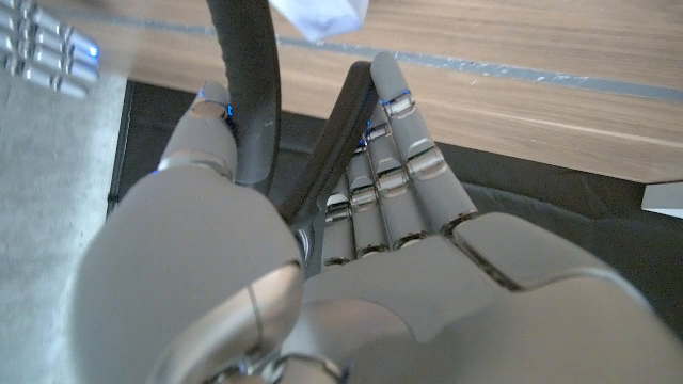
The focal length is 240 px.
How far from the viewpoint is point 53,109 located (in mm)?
553

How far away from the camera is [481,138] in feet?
1.42

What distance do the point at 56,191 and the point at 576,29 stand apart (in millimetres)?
971

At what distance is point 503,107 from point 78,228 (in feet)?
3.22

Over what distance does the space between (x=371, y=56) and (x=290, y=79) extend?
0.17 metres

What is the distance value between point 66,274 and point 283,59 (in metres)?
0.80

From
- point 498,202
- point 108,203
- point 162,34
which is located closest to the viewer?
point 162,34

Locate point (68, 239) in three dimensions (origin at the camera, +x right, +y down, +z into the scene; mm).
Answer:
(-704, 99, 625)

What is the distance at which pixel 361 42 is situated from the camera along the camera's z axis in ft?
0.86

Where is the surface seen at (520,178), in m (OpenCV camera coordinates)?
(0.366, -0.036, 0.472)

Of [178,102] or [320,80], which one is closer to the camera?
[320,80]

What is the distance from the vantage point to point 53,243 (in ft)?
1.99

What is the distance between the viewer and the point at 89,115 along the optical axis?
60.4 centimetres

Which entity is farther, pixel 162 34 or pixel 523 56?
pixel 162 34

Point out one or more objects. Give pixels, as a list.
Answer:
- white cube (319, 14)

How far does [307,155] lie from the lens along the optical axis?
0.55m

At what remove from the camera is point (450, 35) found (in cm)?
22.1

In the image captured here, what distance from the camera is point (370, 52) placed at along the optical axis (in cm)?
27.8
